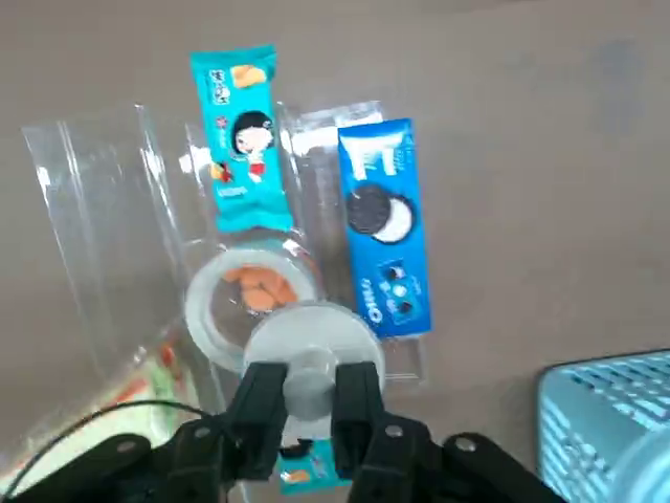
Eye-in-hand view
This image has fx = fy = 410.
Question: Need the camera-distance difference: the surface at (96,218) minus the metal lid located at (315,336).
Answer: 24.9 cm

Question: What depth does the camera see the surface at (387,307) at?
Answer: 33.7 cm

Question: I want the depth gap: how far behind the surface at (214,52) is the surface at (22,203)?
Answer: 12.5 cm

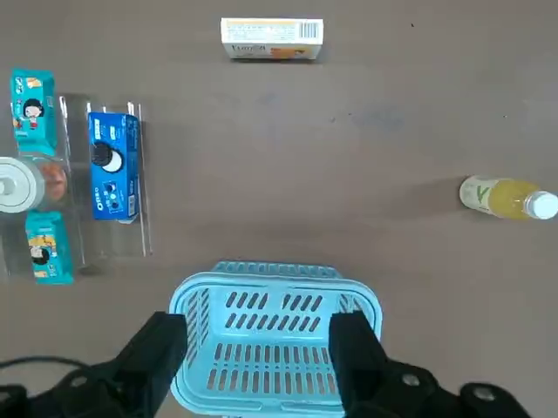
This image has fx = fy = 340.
Question: Need the camera-distance difference: the surface at (363,29) minus the round silvery metal lid located at (13,185).
Answer: 14.0 cm

Question: What depth does the camera see the surface at (377,277) at?
Answer: 68.9 cm

